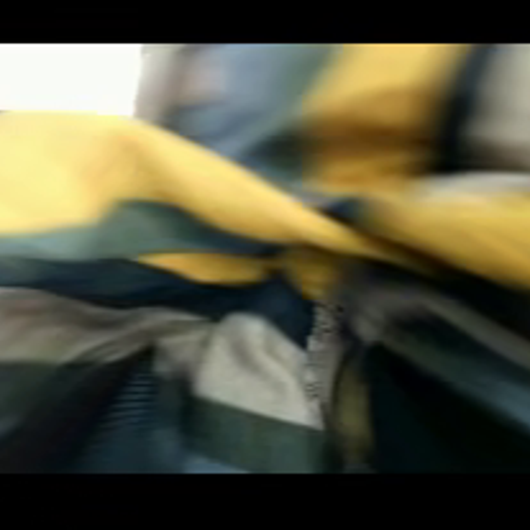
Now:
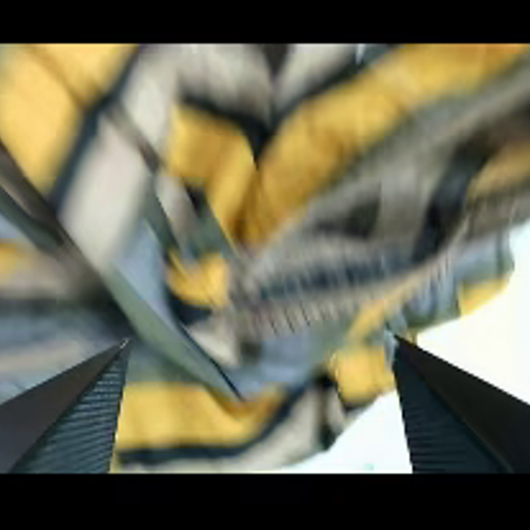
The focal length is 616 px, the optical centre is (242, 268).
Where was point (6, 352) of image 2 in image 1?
out of view
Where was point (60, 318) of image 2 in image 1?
out of view
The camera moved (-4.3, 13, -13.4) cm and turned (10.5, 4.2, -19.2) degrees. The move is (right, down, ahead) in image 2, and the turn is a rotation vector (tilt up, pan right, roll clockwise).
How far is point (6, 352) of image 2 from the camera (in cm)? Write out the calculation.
Match in image 1: out of view, so can't triangulate
Depth ≈ 29.5 cm
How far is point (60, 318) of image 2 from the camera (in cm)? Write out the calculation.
Match in image 1: out of view, so can't triangulate
Depth ≈ 30.1 cm
